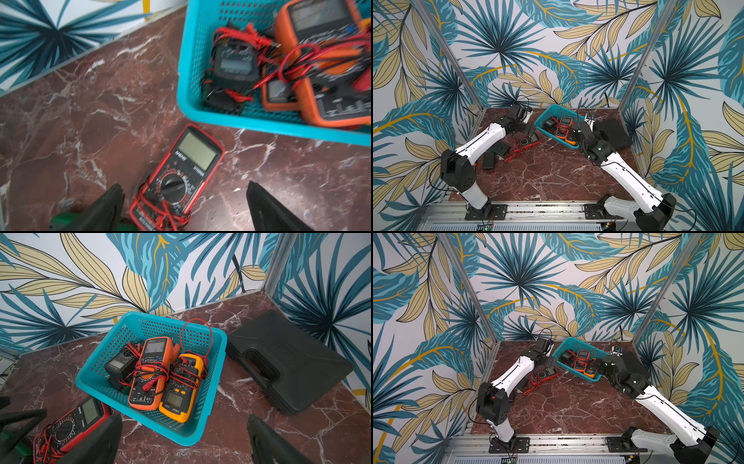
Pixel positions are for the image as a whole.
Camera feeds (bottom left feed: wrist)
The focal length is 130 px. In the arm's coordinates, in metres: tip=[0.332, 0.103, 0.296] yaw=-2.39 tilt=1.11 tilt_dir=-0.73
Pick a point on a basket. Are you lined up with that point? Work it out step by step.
Basket: at (140, 416)
Spot straight below the gripper: (199, 438)
Error right in the picture ≈ -0.119 m
Error up in the picture ≈ 0.036 m
Picture right, in the arm's axes = (cos(yaw), sin(yaw)) = (cos(-2.39), sin(-2.39)) = (-0.731, -0.683)
Picture up, in the arm's axes = (-sin(yaw), cos(yaw)) = (0.683, -0.731)
Move = error right · picture right + error up · picture up = -0.119 · (-0.731, -0.683) + 0.036 · (0.683, -0.731) = (0.112, 0.055) m
Target = tip + move = (0.332, 0.103) + (0.112, 0.055) = (0.444, 0.158) m
Length of the move = √(0.112² + 0.055²) = 0.125 m
Lined up (within 0.02 m)? 0.125 ≥ 0.02, so no
